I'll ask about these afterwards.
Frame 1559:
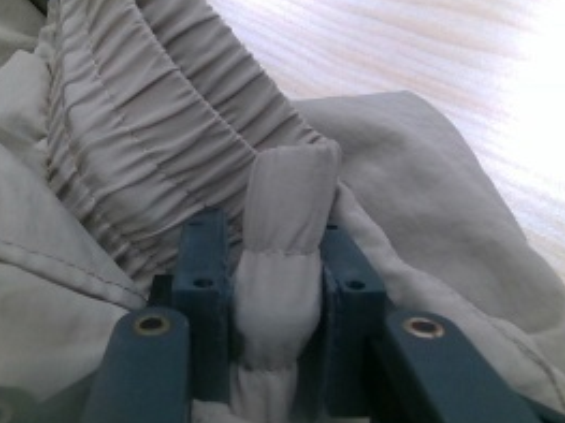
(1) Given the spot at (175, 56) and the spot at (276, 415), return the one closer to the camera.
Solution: The spot at (276, 415).
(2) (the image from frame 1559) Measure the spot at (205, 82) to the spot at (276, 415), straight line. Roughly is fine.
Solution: ~7 cm.
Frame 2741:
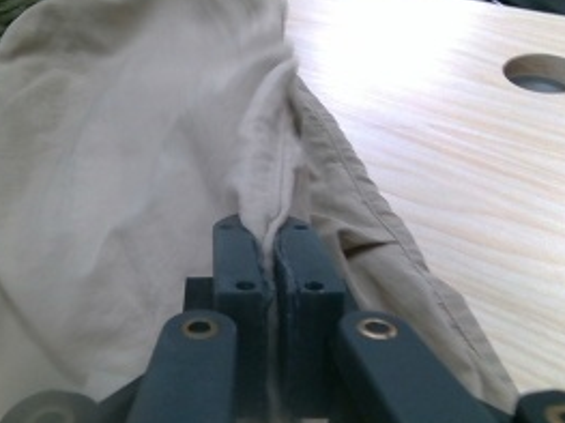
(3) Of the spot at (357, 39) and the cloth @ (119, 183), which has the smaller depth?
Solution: The cloth @ (119, 183).
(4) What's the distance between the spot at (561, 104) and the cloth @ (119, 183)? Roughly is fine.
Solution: ~28 cm.
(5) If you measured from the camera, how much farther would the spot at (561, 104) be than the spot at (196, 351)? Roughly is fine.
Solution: ~26 cm.
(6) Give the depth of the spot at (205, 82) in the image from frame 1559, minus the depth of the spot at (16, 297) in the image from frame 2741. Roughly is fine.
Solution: -10 cm.
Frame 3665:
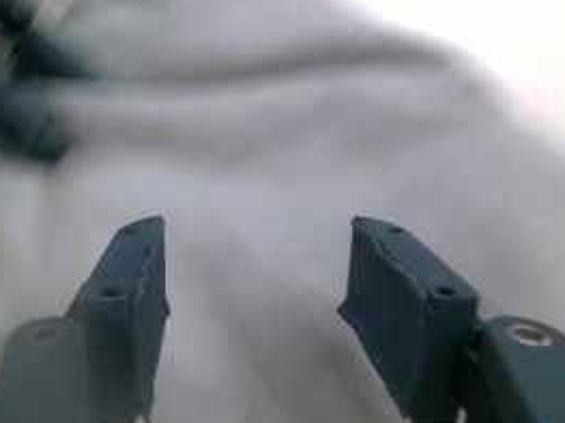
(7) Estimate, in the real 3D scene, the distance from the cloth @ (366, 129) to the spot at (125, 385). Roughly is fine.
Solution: ~15 cm.
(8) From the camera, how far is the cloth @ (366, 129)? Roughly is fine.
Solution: ~19 cm.
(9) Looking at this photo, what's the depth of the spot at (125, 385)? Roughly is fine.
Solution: ~7 cm.
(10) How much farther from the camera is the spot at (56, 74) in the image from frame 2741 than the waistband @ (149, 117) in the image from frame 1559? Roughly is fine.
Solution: 16 cm.
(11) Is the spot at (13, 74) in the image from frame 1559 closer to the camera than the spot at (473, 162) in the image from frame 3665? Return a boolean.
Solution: True
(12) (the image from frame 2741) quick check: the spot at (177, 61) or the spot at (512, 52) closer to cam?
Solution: The spot at (177, 61).
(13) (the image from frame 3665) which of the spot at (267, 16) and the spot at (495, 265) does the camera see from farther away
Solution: The spot at (267, 16).
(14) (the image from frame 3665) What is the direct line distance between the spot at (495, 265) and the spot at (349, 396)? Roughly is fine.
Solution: ~7 cm.
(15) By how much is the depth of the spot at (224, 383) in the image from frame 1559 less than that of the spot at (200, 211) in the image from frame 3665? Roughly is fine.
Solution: 9 cm.
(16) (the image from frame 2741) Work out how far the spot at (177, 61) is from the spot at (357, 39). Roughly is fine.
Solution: ~20 cm.
